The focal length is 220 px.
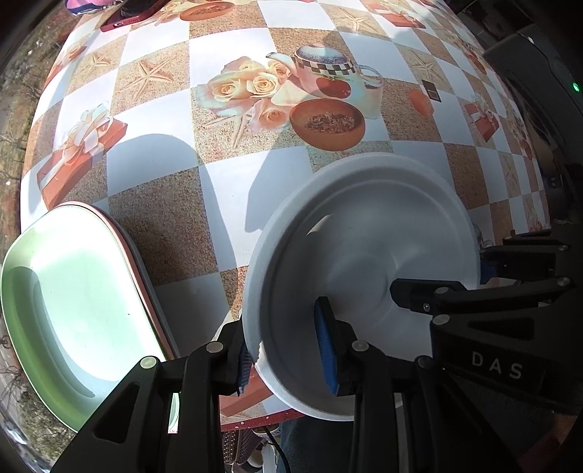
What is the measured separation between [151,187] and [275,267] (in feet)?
0.304

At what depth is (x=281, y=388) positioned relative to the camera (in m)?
0.088

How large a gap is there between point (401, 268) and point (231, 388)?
0.361 feet

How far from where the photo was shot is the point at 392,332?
0.122 m

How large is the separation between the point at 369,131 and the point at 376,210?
0.235 feet

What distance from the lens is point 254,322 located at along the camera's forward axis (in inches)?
3.32

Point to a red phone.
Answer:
[127,18]

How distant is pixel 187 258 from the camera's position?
12.0 centimetres

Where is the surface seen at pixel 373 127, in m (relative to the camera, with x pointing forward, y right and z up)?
(0.135, 0.062, 0.086)

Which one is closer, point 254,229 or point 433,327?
point 433,327

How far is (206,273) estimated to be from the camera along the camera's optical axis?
122mm

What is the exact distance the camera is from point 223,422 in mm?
124

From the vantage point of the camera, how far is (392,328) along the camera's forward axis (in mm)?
123

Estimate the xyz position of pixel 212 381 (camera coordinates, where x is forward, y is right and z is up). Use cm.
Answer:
(6.2, -2.4, -4.4)

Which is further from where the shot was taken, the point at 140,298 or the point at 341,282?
the point at 341,282

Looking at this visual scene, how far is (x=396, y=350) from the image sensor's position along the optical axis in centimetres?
11.7

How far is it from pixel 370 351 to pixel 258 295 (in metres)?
0.047

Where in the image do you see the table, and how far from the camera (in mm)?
(233, 189), 123 mm

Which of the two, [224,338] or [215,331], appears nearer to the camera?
[224,338]

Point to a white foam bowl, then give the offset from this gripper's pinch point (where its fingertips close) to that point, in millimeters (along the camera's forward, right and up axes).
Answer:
(368, 250), offset (-14, 45, 33)

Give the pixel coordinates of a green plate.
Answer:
(69,291)
